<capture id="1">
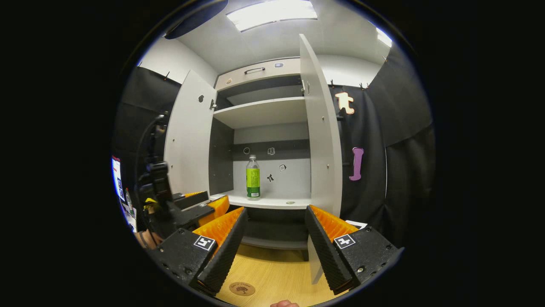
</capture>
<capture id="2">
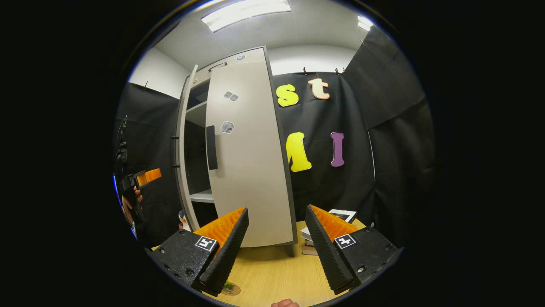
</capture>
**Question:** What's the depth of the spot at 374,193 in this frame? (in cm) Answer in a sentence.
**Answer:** Relative to the camera, the spot at 374,193 sits at a depth of 78.5 cm.

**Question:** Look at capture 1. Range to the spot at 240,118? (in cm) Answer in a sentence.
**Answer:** The spot at 240,118 appears at a camera distance of 69.8 cm.

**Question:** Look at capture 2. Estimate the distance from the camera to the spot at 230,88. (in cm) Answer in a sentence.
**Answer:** From the lens, the spot at 230,88 is about 34.8 cm away.

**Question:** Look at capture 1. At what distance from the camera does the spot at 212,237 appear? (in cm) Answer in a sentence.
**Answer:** From the lens, the spot at 212,237 is about 8.6 cm away.

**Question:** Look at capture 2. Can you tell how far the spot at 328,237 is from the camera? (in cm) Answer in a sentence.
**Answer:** The spot at 328,237 appears at a camera distance of 7.8 cm.

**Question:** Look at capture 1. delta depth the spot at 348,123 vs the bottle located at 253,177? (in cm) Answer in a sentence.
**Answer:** With the bottle located at 253,177 set to zero depth, the spot at 348,123 sits at 23.6 cm.

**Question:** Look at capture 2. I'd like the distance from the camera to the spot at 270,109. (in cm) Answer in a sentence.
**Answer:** Seen from the camera, the spot at 270,109 lies at a depth of 35.1 cm.

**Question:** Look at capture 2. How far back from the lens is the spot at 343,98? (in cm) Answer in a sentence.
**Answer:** The photo places the spot at 343,98 at a depth of 77.6 cm.

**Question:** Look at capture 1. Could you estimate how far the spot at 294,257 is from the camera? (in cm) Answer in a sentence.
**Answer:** In camera coordinates, the spot at 294,257 has a depth of 42.2 cm.

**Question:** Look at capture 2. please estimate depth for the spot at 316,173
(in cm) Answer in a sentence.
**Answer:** The spot at 316,173 has a depth from the camera of 82.3 cm.

